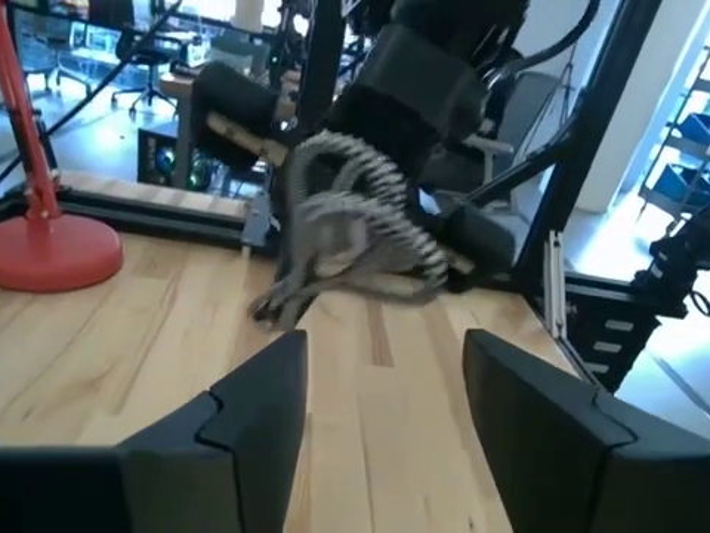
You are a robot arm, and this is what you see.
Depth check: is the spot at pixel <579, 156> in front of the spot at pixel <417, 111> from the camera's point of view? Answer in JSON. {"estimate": false}
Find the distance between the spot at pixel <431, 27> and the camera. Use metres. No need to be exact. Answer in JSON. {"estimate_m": 0.24}
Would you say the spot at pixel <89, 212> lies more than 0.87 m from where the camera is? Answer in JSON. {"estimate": false}
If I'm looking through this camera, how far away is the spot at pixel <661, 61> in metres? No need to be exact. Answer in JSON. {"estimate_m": 3.81}
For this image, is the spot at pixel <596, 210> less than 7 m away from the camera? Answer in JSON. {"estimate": true}
